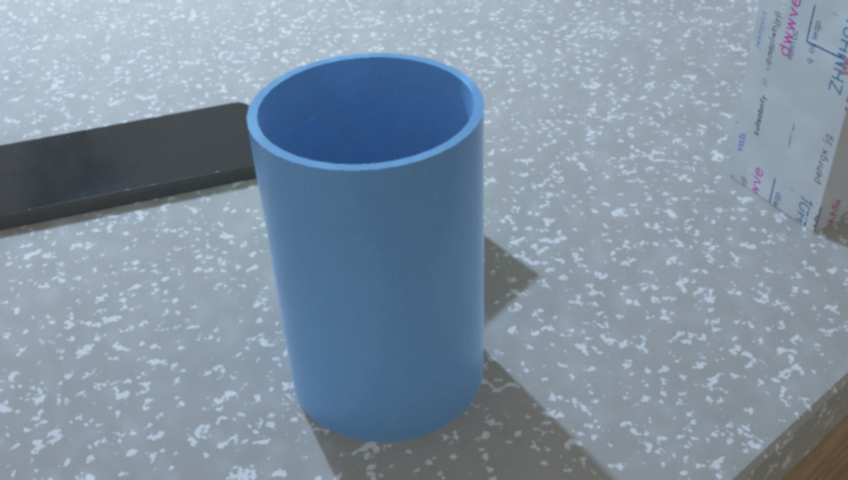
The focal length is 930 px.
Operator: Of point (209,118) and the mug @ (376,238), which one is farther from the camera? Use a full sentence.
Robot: Ranking the mug @ (376,238) and point (209,118) by depth, the farther comes out as point (209,118).
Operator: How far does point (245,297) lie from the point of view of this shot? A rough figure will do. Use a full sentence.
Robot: Point (245,297) lies at roughly 38 centimetres from the camera.
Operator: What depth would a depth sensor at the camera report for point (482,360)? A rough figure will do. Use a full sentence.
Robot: Along the camera's viewing axis, point (482,360) is 34 centimetres out.
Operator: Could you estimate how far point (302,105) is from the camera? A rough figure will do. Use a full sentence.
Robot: Point (302,105) lies at roughly 31 centimetres from the camera.
